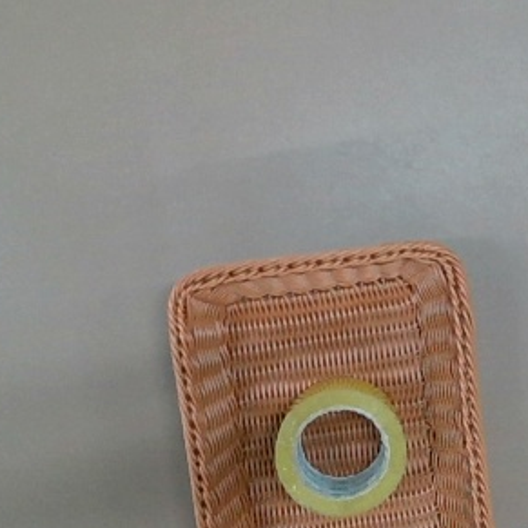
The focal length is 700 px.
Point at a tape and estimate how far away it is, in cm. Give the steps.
Location: (332, 496)
Edge pixels: (341, 380), (341, 516)
Apparent size = 516 - 380 = 136 px
Real size ≈ 11.7 cm
Distance = focal length · real size / apparent size = 700 · 11.7 / 136 = 60.2 cm
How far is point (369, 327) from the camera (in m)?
0.633
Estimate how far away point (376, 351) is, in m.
0.634
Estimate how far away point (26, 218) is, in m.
0.622
